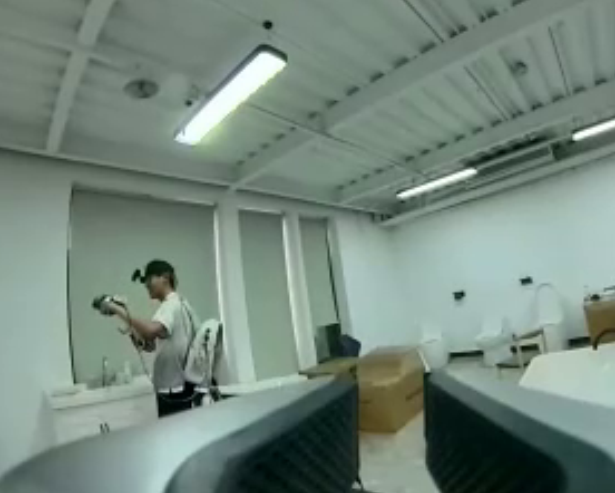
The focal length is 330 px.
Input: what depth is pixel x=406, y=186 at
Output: 4.34 metres
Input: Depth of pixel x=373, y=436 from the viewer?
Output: 2.80 metres
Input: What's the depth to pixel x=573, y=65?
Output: 2.03 metres
